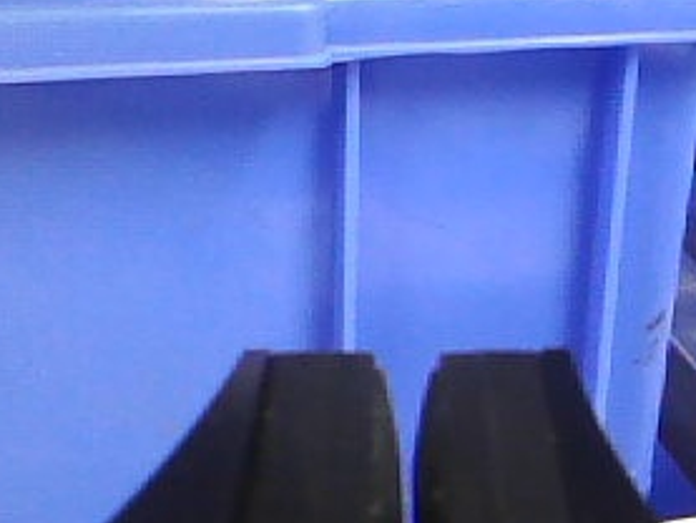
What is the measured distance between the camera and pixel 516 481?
9.2 cm

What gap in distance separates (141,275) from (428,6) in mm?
92

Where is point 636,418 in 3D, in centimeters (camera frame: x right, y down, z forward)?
(8.0, 4.3, 35.6)

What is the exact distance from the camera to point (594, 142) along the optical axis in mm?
311

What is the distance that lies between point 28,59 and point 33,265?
5.4 cm

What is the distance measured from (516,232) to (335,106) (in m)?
0.063

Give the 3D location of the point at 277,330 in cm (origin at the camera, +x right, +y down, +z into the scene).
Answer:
(-1.7, 1.7, 31.4)

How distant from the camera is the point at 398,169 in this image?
0.302 meters

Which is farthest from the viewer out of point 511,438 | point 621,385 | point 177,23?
point 621,385

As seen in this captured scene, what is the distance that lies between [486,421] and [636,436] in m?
0.271

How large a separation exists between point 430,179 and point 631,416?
3.89 inches

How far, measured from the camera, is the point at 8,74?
256mm

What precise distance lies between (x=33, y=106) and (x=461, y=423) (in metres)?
0.194

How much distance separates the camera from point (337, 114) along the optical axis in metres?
0.287

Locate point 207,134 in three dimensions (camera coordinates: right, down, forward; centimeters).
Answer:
(-3.2, -2.9, 28.5)

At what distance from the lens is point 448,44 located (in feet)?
0.911

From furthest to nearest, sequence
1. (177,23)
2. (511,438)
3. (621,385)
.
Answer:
(621,385)
(177,23)
(511,438)

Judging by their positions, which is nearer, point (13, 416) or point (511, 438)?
point (511, 438)

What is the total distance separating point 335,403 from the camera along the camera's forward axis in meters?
0.101

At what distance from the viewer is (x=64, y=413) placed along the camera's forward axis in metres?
0.311

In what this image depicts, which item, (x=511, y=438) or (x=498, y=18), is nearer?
(x=511, y=438)

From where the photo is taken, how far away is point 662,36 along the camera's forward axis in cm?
28.8
